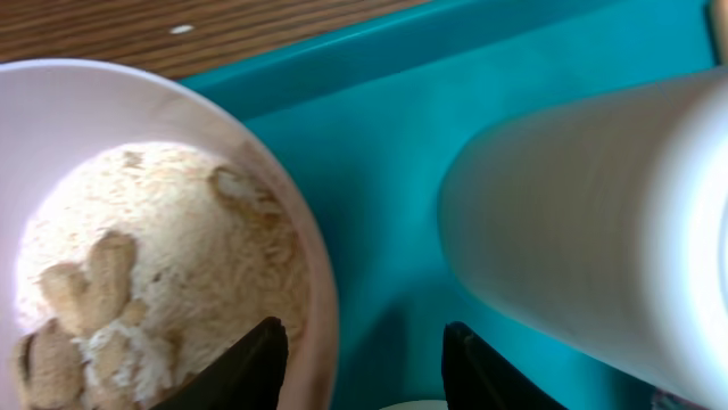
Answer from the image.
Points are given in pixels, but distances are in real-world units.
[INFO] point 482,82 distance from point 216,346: 12.6cm
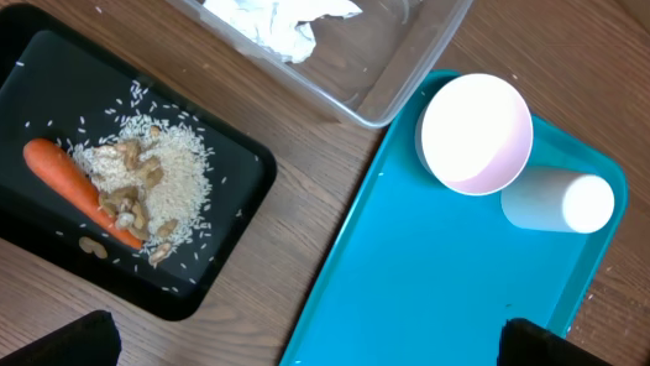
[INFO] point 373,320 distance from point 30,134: 39.4cm
